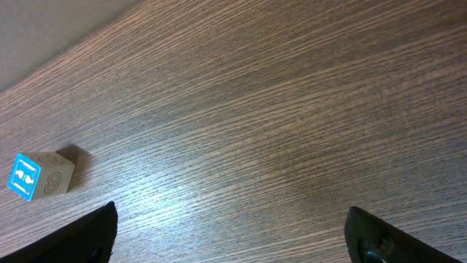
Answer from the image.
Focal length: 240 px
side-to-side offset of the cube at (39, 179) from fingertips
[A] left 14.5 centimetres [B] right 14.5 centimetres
A
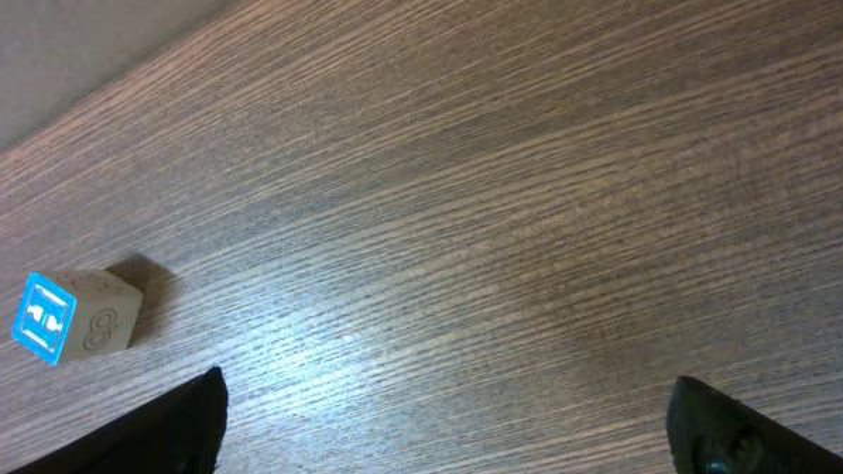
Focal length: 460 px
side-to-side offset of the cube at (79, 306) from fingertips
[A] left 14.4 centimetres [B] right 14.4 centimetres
A
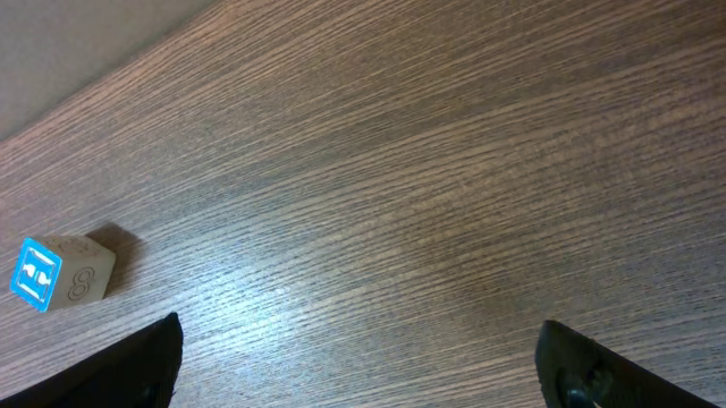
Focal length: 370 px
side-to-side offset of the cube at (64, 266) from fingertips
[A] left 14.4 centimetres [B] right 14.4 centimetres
A
